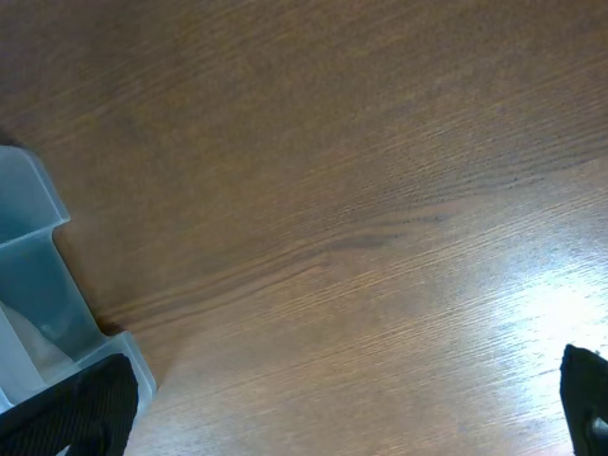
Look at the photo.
Give the depth of pixel <57, 134> relative to the camera. I need it in inches. Digits only. 13.1
I need to know: is pixel <546, 213> over 20 inches from the camera? No.
Quick one: depth of pixel <602, 374>, in inches? Digits only. 3.0
distance from pixel <546, 213> to pixel <58, 204>, in inches? Digits only. 15.0
What distance is pixel <193, 256> from the camera at, in inches? Digits only. 13.3
